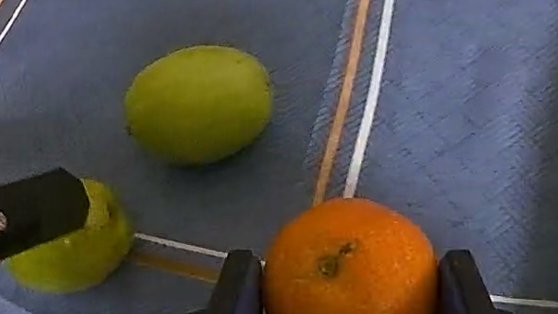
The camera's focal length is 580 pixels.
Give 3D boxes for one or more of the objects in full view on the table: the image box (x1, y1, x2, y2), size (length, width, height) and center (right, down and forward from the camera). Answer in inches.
green lime: [125, 45, 272, 166], [1.8, 1.3, 1.2], [-0.9, -0.5, 7.6] in

